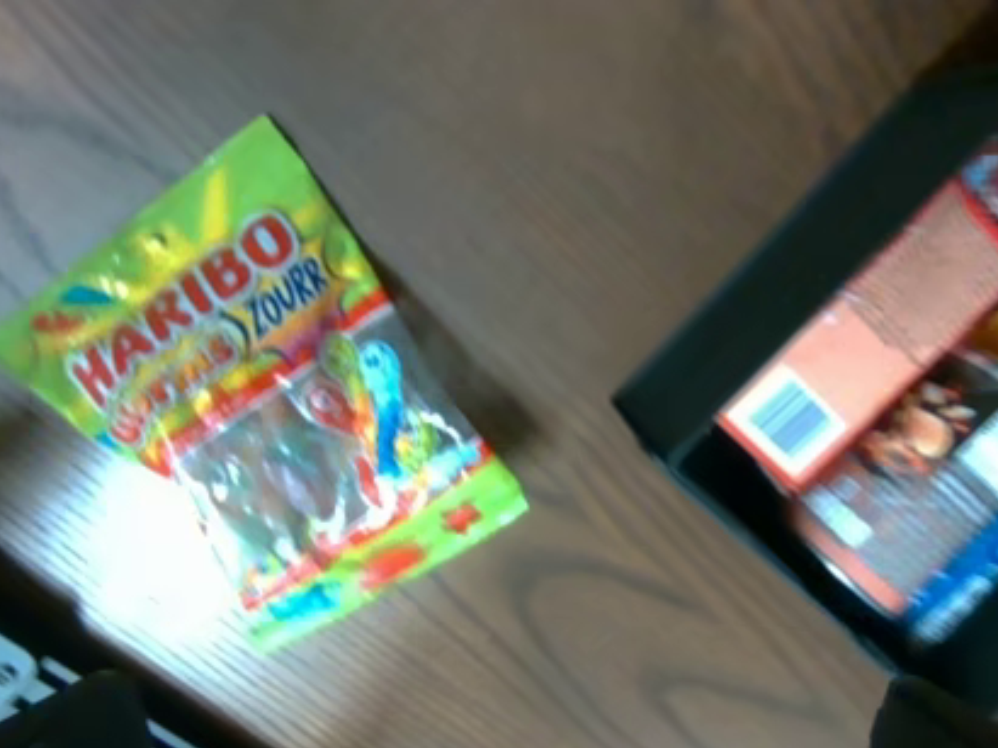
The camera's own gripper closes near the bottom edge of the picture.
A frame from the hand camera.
required lateral move for the packet at (x=212, y=343)	left
the packet at (x=212, y=343) forward separation from the gripper tips along the gripper's axis	22.3 cm
